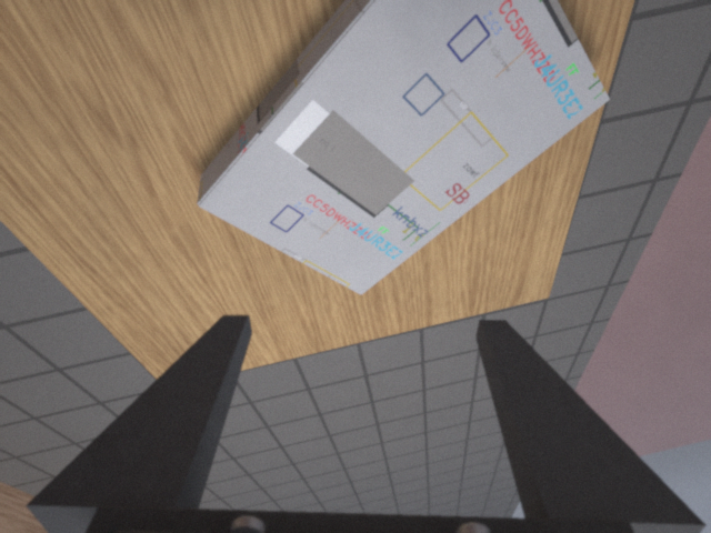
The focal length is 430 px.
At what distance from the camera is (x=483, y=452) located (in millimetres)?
617

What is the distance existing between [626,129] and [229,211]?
0.236 m

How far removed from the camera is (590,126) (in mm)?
251

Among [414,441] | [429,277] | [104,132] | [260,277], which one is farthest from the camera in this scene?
[414,441]

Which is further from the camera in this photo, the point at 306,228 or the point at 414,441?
the point at 414,441

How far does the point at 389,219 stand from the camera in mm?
239

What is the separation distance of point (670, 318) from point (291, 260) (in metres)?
2.675

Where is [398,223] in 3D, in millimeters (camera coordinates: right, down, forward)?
(24, -24, 243)

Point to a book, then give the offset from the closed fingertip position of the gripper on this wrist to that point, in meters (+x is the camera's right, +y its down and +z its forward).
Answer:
[399,128], offset (0.018, -0.081, 0.081)

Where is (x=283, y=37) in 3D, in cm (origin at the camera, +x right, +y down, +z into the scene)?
(-3.2, -10.1, 18.9)

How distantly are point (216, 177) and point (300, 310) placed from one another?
0.458 feet

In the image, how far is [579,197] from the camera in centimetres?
29.1

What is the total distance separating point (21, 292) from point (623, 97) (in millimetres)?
373

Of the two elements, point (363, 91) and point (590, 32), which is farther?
point (590, 32)

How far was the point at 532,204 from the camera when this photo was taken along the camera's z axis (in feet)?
0.943

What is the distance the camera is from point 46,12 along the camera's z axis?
16.8 cm

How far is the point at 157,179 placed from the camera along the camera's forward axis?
0.226 metres

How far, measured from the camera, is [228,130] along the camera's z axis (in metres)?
0.214
